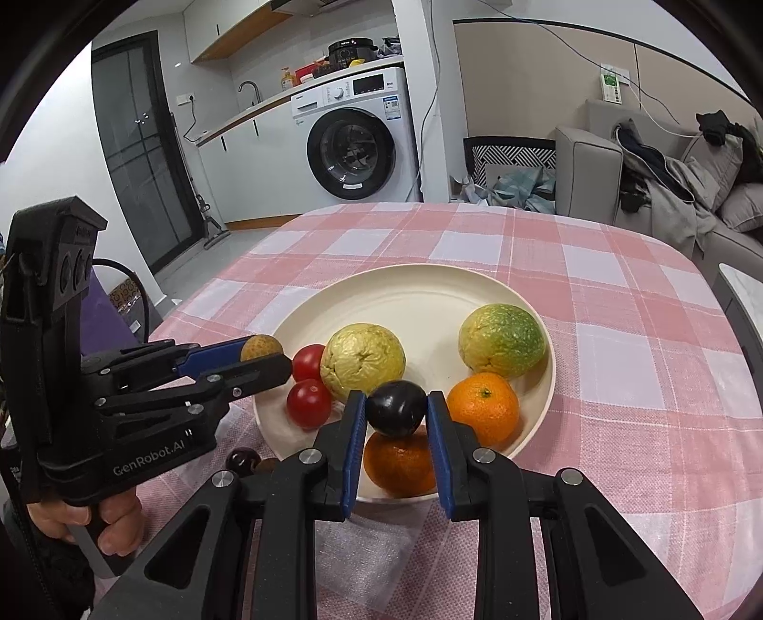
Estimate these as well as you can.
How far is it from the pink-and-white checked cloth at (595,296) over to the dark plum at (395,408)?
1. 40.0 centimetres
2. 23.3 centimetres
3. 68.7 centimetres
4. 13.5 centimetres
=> 2
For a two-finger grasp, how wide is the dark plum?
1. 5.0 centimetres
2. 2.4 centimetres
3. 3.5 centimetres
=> 2
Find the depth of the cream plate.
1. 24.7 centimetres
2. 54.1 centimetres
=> 1
